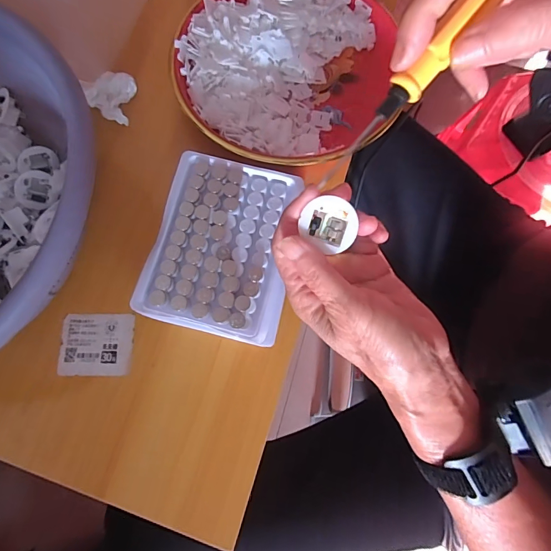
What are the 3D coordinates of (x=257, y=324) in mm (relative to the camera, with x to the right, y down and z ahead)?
(-14, 33, 265)

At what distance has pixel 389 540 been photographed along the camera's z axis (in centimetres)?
37.6

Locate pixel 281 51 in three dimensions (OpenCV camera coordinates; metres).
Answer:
(0.005, -0.212, 0.345)

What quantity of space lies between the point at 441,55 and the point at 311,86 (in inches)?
8.43

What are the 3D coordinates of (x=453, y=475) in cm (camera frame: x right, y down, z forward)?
(9.9, 11.1, 22.3)

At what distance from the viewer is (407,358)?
0.676 feet

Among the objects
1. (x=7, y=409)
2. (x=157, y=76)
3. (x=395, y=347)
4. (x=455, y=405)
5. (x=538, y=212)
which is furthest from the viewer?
(x=538, y=212)

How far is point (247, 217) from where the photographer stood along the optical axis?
11.11 inches

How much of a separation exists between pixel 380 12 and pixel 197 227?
288 millimetres

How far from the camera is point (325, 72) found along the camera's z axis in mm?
369

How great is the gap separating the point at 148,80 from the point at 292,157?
165 mm

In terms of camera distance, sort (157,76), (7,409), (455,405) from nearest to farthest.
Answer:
(455,405) < (7,409) < (157,76)

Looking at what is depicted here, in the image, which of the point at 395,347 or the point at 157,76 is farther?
the point at 157,76

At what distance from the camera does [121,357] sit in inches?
11.88

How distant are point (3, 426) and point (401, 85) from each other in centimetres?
35.3

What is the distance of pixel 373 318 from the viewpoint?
0.671 ft

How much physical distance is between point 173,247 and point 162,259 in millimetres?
12

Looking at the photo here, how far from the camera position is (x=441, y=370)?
0.727 ft

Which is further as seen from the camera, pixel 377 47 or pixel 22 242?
pixel 377 47

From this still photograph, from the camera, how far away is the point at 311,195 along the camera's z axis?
0.213 metres

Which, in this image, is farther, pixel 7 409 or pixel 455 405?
pixel 7 409

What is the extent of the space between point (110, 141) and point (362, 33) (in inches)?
10.52

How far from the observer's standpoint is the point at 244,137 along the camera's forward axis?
324 mm
